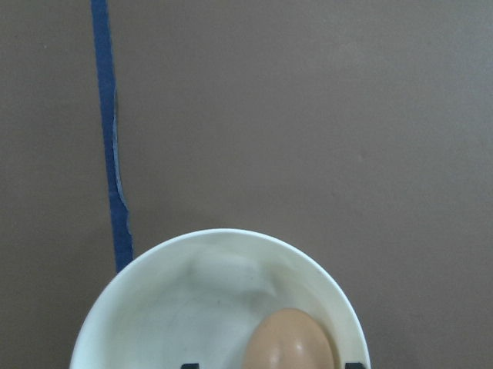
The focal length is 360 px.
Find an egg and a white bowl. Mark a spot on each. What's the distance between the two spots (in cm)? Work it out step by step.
Egg: pixel (288, 340), depth: about 17.0 cm
White bowl: pixel (189, 301), depth: about 18.5 cm
Difference across the image: about 5.1 cm
Depth difference = 18.5 - 17.0 = 1.5 cm
Distance = sqrt(difference across the image^2 + depth difference^2) = sqrt(5.1^2 + 1.5^2) = 5.3 cm
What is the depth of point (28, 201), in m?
0.193
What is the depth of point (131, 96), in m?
0.207
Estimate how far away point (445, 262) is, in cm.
20.6
